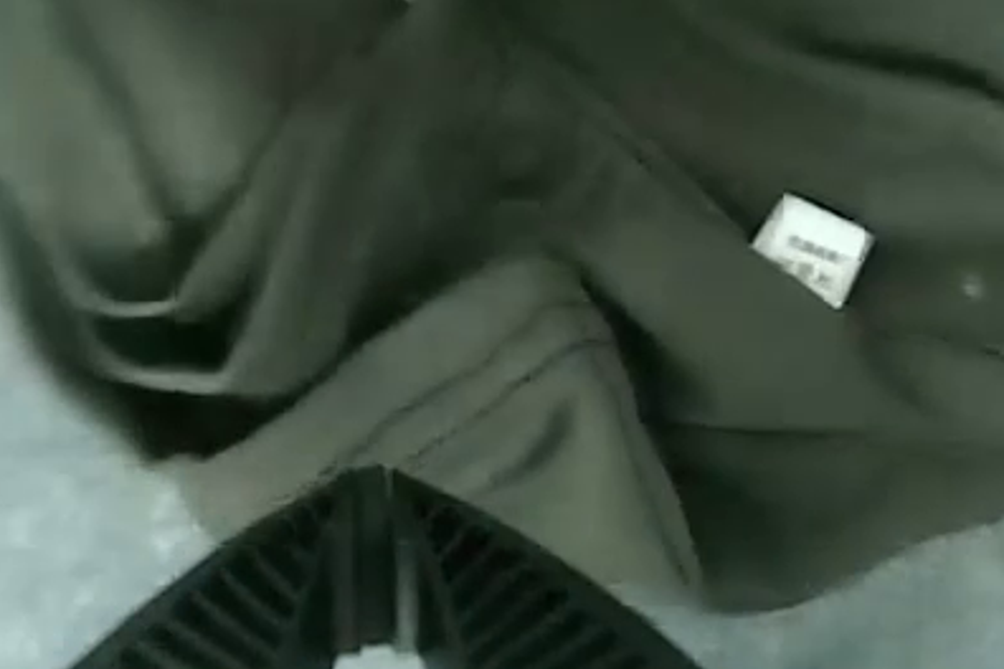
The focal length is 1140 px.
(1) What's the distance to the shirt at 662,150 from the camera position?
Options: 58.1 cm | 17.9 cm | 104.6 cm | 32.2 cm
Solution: 17.9 cm
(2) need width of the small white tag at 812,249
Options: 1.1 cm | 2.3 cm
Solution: 1.1 cm
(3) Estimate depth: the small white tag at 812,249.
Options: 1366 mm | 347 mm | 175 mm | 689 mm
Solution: 175 mm
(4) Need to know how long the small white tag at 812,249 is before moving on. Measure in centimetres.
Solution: 1.6 cm
